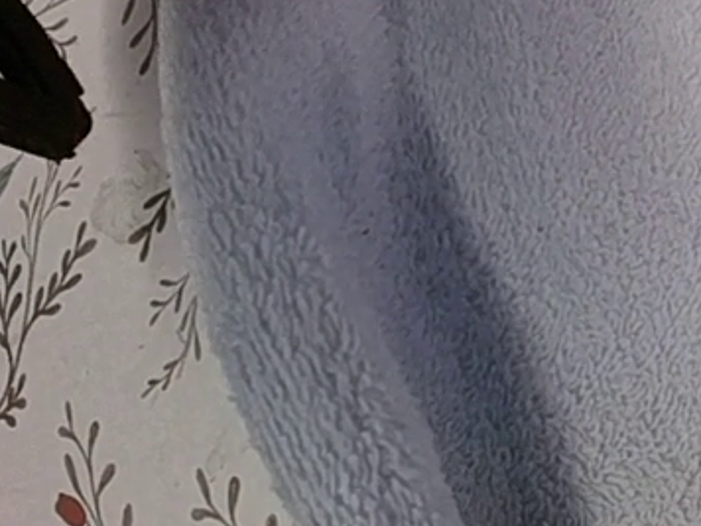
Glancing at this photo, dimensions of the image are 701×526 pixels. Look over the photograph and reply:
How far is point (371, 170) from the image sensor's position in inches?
4.61

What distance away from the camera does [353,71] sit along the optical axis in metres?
0.122

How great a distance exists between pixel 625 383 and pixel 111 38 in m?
0.156

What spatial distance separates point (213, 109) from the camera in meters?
0.104

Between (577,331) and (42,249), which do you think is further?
(42,249)

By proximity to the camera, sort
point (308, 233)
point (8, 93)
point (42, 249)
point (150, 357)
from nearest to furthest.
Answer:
1. point (308, 233)
2. point (8, 93)
3. point (150, 357)
4. point (42, 249)

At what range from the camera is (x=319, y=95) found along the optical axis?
0.116m

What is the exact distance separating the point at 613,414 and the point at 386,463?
3.8cm

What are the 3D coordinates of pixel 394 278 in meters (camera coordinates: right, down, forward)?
(0.007, 0.003, 0.112)

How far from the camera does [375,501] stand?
88mm

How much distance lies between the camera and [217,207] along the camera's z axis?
100mm

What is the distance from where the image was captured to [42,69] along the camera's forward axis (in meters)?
0.129

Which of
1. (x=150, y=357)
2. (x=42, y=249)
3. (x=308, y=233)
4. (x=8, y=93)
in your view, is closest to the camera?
(x=308, y=233)

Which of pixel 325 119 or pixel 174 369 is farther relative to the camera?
pixel 174 369

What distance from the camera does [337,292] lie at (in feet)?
0.326

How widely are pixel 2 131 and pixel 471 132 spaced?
8.9 centimetres

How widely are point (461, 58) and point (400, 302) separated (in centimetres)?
4.8

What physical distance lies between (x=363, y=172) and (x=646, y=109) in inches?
2.00

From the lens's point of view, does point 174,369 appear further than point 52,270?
No

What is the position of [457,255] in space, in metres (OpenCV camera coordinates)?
(0.018, -0.001, 0.113)

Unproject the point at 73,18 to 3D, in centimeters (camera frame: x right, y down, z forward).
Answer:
(-8.4, -7.3, 18.2)

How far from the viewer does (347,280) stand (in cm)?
10.3
